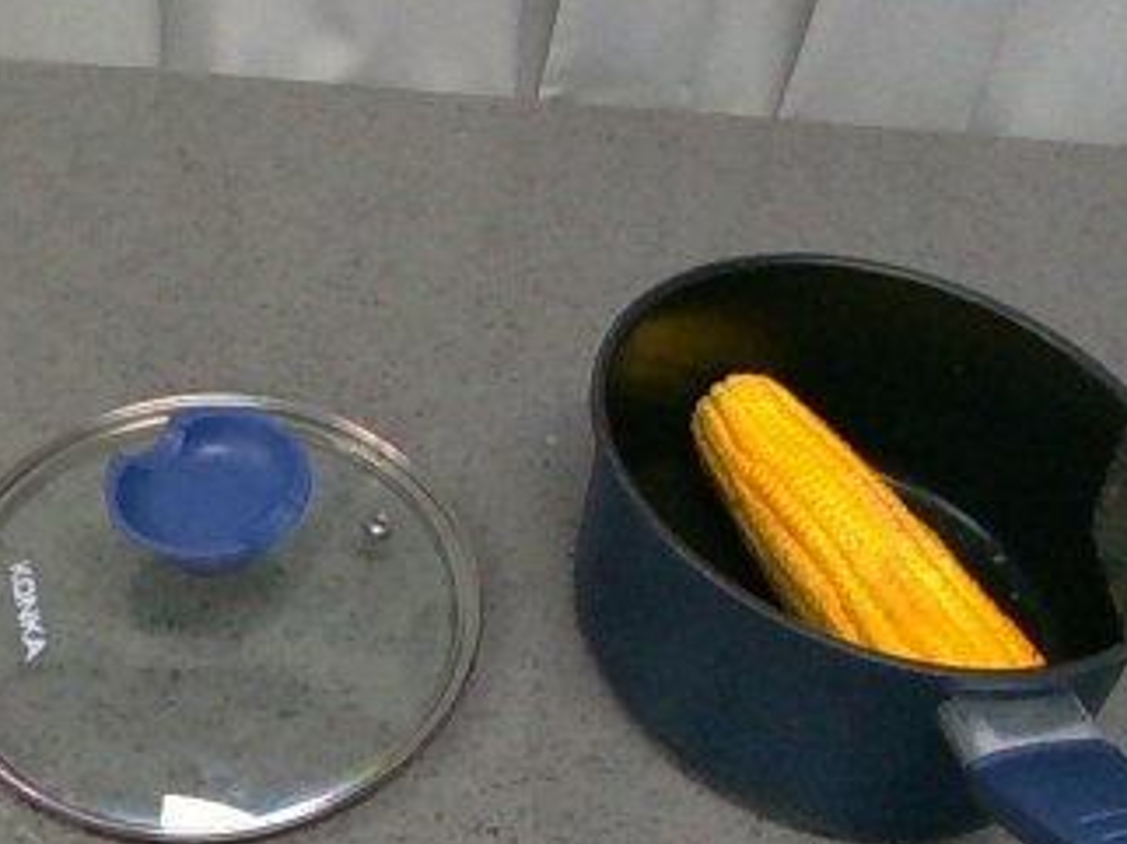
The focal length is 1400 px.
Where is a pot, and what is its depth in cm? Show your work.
Location: (974, 404)
Opposite edges: (855, 838), (1087, 359)
Apparent size = sqrt((1087 - 855)^2 + (838 - 359)^2) = 532 px
Real size ≈ 15.9 cm
Depth = focal length * real size / apparent size = 1400 * 15.9 / 532 = 41.8 cm
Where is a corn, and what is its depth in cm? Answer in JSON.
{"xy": [855, 569], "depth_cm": 39.2}
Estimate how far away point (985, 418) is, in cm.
46.1
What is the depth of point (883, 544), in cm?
39.7
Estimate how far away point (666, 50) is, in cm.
71.1
